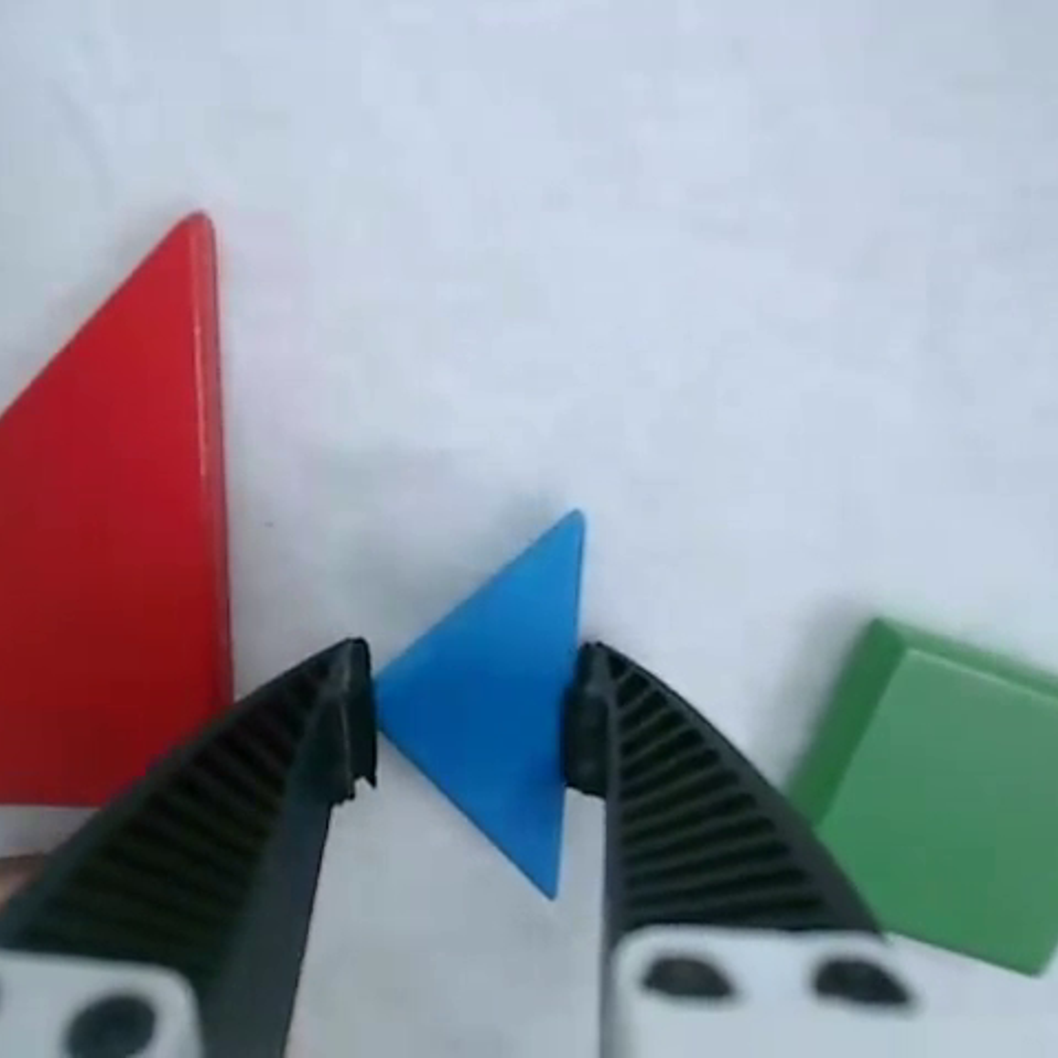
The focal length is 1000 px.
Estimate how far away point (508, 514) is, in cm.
12.1
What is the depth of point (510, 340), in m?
0.12
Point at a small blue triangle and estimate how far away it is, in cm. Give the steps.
Location: (499, 660)
Edge pixels: (376, 690), (561, 705)
Apparent size = √((561 − 376)² + (705 − 690)²) = 186 px
Physical size ≈ 2.1 cm
Distance = focal length × physical size ÷ apparent size = 1000 × 2.1 ÷ 186 = 11.3 cm
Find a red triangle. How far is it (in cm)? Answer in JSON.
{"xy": [36, 620], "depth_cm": 12.0}
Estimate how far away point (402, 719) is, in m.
0.12
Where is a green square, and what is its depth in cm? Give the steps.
Location: (962, 792)
Edge pixels: (913, 938), (1009, 659)
Apparent size = √((1009 − 913)² + (938 − 659)²) = 295 px
Physical size ≈ 3.7 cm
Distance = focal length × physical size ÷ apparent size = 1000 × 3.7 ÷ 295 = 12.5 cm
